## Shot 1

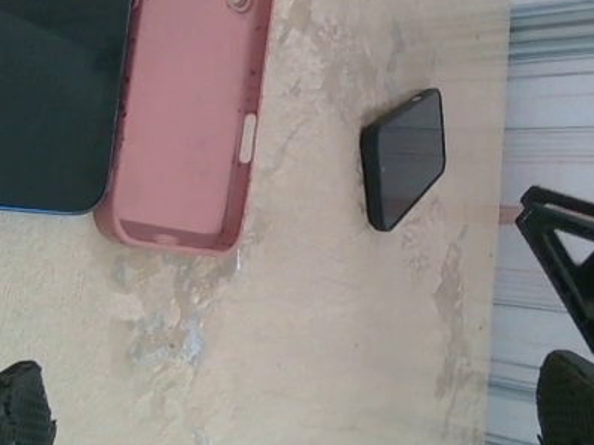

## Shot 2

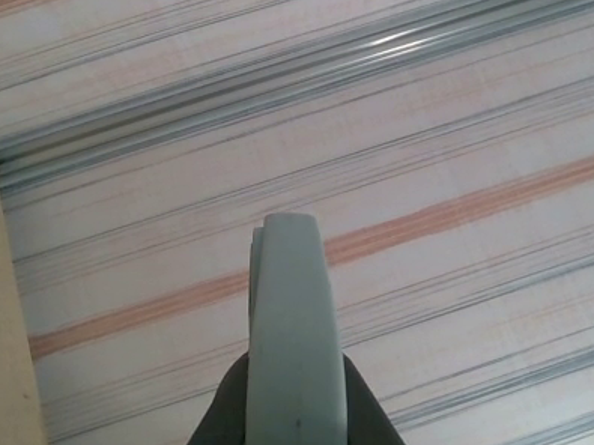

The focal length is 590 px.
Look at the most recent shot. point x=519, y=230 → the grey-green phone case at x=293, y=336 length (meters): 0.765
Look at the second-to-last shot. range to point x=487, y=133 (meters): 0.668
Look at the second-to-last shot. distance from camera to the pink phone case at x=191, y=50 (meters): 0.232
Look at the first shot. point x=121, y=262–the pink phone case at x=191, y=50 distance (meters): 0.089
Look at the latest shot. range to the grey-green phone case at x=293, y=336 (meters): 0.080
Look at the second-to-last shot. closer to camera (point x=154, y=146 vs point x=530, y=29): point x=154, y=146
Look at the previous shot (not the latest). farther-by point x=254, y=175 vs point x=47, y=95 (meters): 0.108
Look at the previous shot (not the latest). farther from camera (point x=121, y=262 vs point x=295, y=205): point x=295, y=205
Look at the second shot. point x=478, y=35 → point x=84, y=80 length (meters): 0.542
